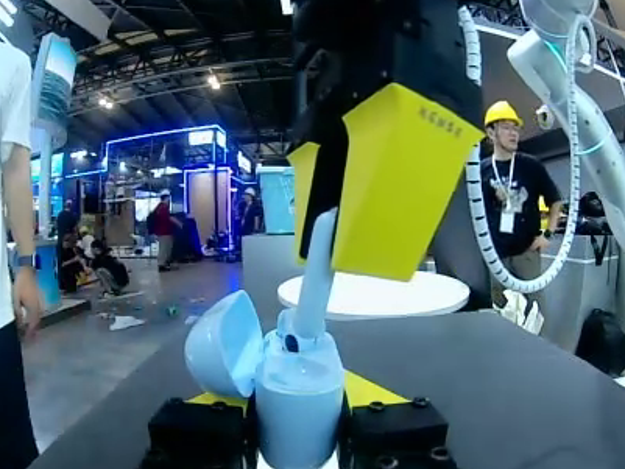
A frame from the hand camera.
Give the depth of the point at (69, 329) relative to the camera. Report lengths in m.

It's roughly 2.206m from the lens.

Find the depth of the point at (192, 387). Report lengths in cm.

Depth: 36.8cm.

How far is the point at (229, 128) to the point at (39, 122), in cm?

416.4cm or so.

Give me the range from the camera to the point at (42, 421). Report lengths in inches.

37.6in or so.

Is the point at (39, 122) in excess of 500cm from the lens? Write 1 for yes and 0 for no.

0

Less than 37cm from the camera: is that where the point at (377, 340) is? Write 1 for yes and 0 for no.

0

